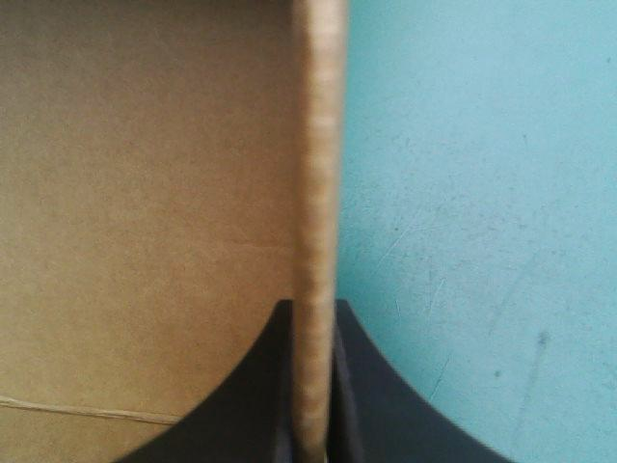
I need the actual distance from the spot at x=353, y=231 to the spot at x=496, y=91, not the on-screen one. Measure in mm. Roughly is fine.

156 mm

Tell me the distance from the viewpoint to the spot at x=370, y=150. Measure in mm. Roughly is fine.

376 mm

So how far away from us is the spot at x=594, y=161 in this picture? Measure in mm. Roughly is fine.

344 mm

